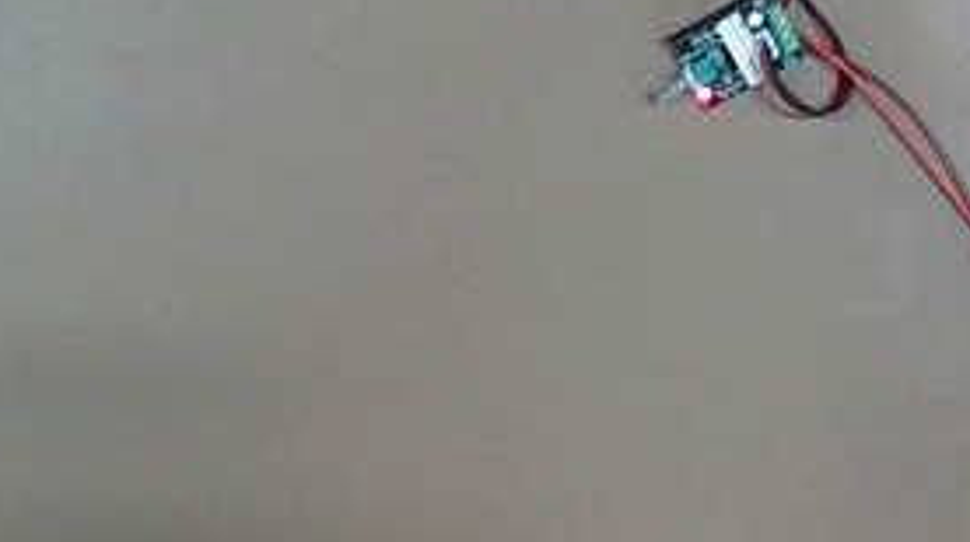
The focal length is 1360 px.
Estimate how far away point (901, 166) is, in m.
0.59
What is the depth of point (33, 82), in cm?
57.1
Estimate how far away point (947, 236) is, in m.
0.59
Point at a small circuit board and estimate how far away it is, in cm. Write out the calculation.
Position in the image: (744, 40)
Edge pixels: (656, 92), (789, 20)
Apparent size = √((789 - 656)² + (92 - 20)²) = 151 px
Actual size ≈ 6.3 cm
Distance from the camera = focal length · actual size / apparent size = 1360 · 6.3 / 151 = 56.7 cm
